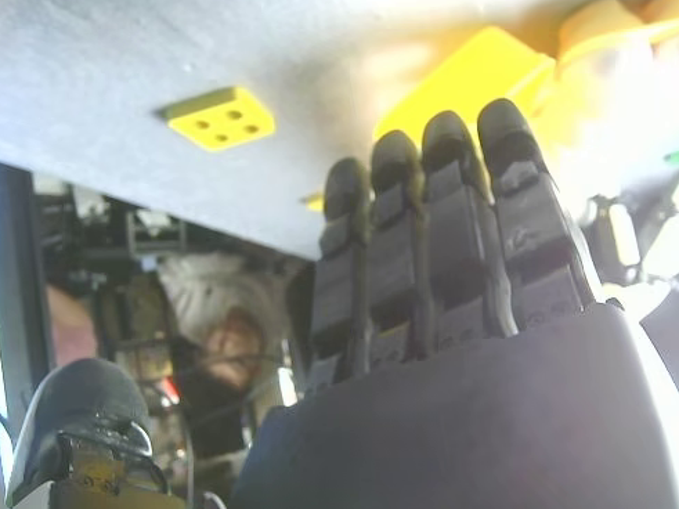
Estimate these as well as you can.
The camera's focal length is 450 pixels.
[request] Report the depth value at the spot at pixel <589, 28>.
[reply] 194 mm
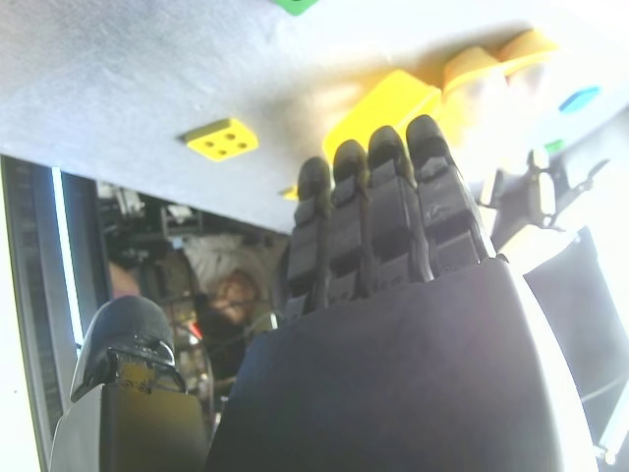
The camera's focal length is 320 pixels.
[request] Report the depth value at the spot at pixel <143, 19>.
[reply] 138 mm
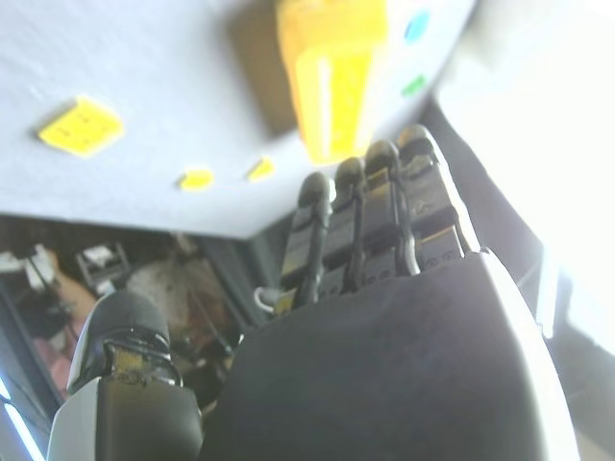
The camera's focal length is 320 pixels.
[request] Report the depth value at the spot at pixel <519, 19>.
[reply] 396 mm
